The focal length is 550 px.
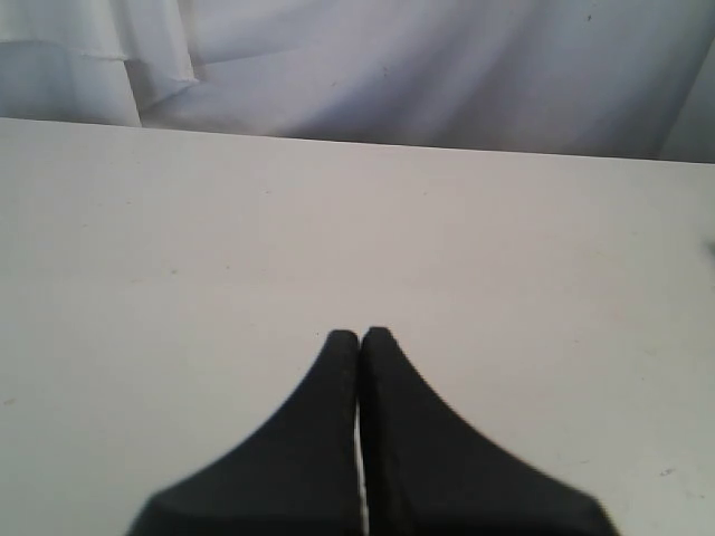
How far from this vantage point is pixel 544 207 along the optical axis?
56.4 cm

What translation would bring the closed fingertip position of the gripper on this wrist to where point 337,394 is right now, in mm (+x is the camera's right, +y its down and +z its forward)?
(-4, -8, -33)

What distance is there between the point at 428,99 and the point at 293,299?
499 mm

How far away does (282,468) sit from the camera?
64mm

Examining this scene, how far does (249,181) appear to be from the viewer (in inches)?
22.86

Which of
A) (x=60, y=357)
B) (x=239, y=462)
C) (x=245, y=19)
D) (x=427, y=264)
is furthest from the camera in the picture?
(x=245, y=19)

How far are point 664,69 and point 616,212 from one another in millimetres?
365

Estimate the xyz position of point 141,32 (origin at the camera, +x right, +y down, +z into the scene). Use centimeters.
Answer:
(-29.3, -28.7, 75.8)

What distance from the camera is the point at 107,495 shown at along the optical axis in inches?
11.20

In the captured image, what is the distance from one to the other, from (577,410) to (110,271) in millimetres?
356

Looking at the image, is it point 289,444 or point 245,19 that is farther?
point 245,19

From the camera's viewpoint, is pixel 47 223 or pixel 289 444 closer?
pixel 289 444

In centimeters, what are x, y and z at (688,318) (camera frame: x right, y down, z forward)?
(25.4, 5.8, 42.4)

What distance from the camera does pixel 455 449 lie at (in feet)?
0.232

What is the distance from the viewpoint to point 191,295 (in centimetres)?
42.0

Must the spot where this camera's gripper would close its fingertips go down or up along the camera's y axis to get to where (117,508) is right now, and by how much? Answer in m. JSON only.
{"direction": "down", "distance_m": 0.101}

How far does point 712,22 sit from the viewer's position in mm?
754

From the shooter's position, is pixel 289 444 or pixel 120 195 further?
pixel 120 195

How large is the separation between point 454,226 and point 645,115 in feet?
1.616

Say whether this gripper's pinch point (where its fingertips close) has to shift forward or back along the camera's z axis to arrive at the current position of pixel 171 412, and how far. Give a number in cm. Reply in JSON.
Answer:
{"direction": "forward", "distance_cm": 21.0}

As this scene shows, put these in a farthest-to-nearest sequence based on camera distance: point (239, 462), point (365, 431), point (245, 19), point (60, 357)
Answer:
point (245, 19) → point (60, 357) → point (365, 431) → point (239, 462)

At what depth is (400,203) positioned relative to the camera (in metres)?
0.556

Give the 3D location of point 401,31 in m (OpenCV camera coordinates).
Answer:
(0.063, -0.290, 0.757)

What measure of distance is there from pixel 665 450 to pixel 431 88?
1.977ft

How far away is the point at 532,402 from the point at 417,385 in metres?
0.287

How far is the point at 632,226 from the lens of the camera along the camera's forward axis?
1.772 feet

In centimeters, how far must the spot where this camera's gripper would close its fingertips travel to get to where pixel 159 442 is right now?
23.6
